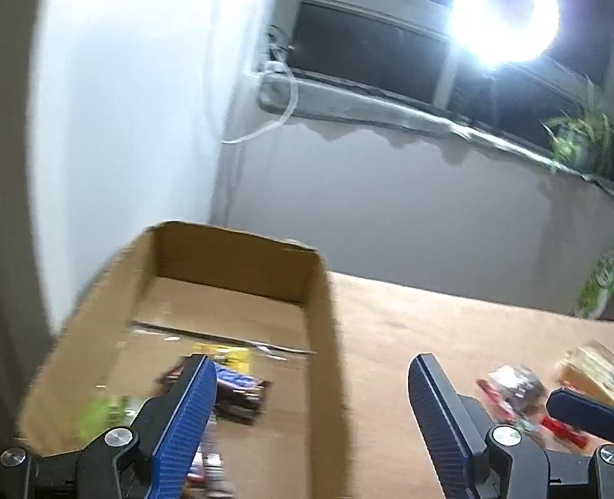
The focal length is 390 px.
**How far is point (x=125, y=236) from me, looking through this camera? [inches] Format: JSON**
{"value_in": 12.6}

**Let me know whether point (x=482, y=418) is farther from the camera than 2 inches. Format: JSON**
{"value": true}

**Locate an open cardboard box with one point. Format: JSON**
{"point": [320, 376]}

